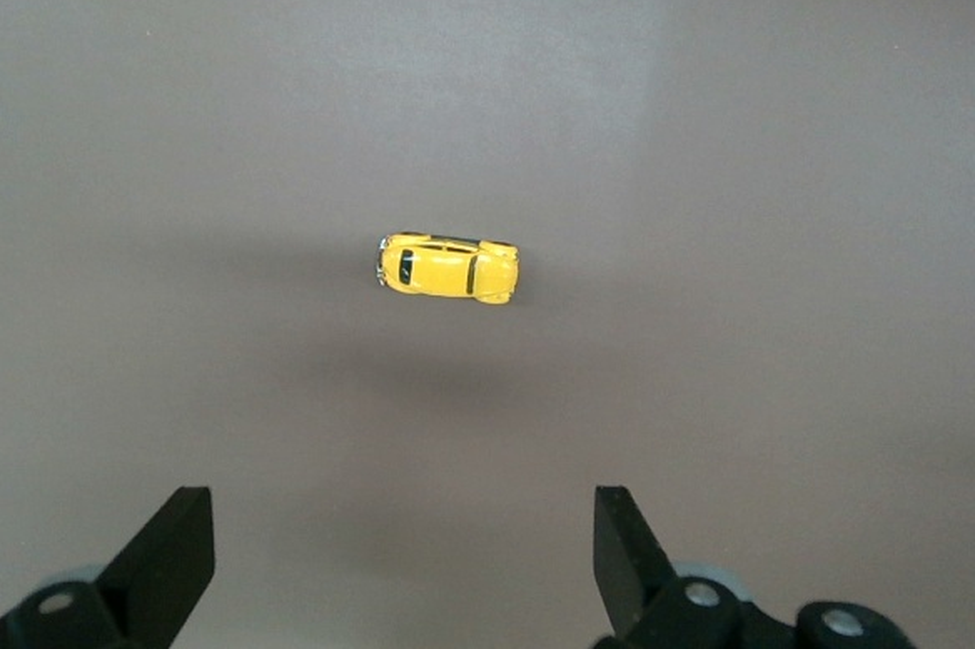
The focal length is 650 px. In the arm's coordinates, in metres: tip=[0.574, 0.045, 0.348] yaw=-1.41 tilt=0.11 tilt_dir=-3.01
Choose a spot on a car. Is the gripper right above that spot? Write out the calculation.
Car: at (416, 261)
Spot straight below the gripper: (433, 253)
Error right in the picture ≈ -0.013 m
Error up in the picture ≈ -0.005 m
Picture right, in the arm's axes = (cos(yaw), sin(yaw)) = (cos(-1.41), sin(-1.41)) = (0.160, -0.987)
Picture up, in the arm's axes = (-sin(yaw), cos(yaw)) = (0.987, 0.160)
Move = error right · picture right + error up · picture up = -0.013 · (0.160, -0.987) + (-0.005) · (0.987, 0.160) = (-0.007, 0.012) m
Goal = tip + move = (0.574, 0.045) + (-0.007, 0.012) = (0.567, 0.057) m
Distance to move = √((-0.007)² + 0.012²) = 0.014 m
Lined up (within 0.02 m)? 0.014 < 0.02, so yes
